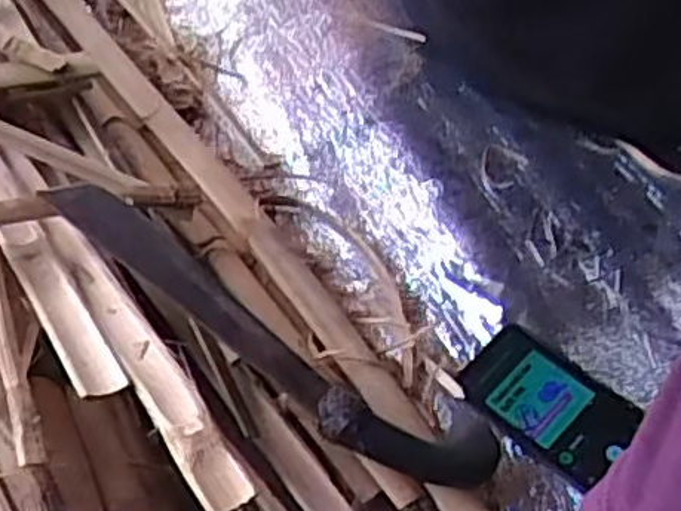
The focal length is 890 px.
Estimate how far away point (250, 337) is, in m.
0.640
